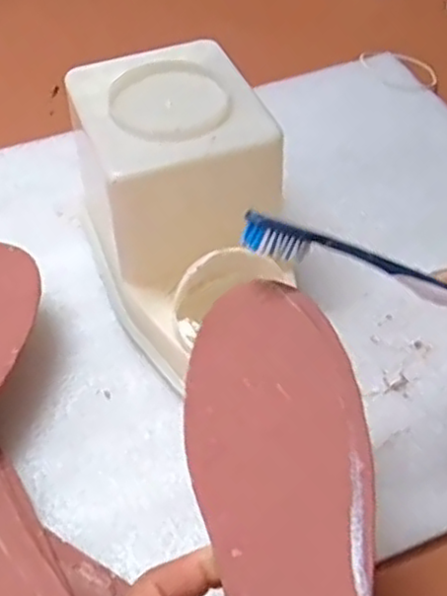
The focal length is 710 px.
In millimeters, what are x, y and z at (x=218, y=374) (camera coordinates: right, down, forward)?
(-2, 32, 310)

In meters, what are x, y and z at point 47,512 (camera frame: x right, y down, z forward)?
(-0.085, 0.103, 0.355)

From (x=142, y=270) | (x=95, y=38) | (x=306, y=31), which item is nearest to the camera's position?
(x=142, y=270)

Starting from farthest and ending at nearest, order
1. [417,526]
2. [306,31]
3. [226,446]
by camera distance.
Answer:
[306,31] > [417,526] > [226,446]

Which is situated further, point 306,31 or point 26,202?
point 306,31

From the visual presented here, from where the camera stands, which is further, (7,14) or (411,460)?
(7,14)

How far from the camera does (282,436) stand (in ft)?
0.971

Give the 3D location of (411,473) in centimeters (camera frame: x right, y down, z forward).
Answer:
(9.4, 8.7, 37.2)

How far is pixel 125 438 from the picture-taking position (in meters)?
0.384

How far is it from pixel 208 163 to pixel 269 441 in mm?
150

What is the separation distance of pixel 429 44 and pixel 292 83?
0.179 meters

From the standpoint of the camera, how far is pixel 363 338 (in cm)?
42.9

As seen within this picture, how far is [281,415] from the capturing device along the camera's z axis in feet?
0.977

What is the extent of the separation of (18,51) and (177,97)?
32.0 cm

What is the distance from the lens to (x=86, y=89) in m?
0.400

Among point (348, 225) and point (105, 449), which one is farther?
point (348, 225)

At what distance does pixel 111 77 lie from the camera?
40.6 centimetres

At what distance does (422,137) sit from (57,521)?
375 mm

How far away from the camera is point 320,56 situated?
0.786 metres

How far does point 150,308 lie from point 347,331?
0.121 m

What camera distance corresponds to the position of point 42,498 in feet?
1.182

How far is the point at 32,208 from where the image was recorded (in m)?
0.501

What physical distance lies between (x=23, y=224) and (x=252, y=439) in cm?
26.8
